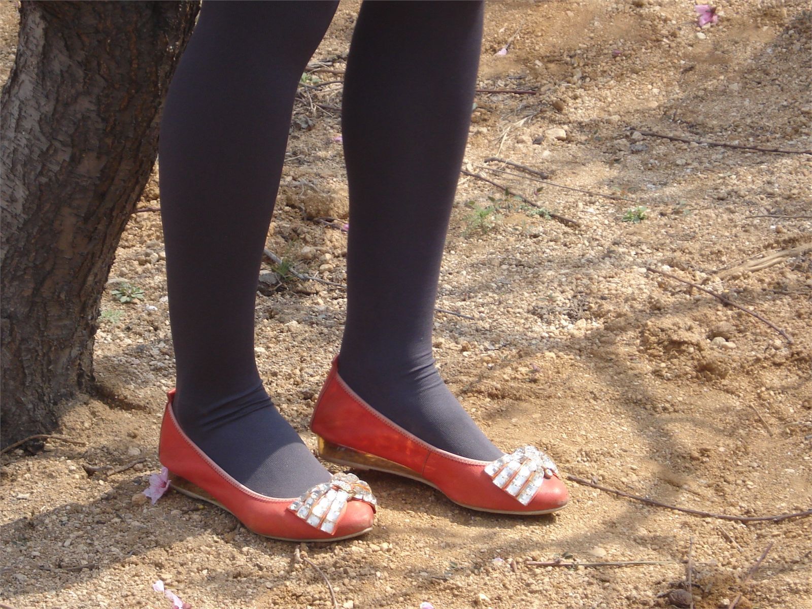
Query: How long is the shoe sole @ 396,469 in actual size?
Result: Around 218 mm long.
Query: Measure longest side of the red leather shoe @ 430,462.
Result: My estimate is 227 mm.
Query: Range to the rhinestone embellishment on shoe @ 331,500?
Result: Roughly 996 mm from the viewpoint.
